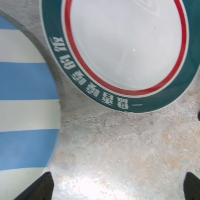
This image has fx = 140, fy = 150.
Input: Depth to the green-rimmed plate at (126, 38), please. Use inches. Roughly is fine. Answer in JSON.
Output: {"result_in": 7}
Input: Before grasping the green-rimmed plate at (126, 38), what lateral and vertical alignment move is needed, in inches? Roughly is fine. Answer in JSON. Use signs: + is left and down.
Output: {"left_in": 0, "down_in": -3}
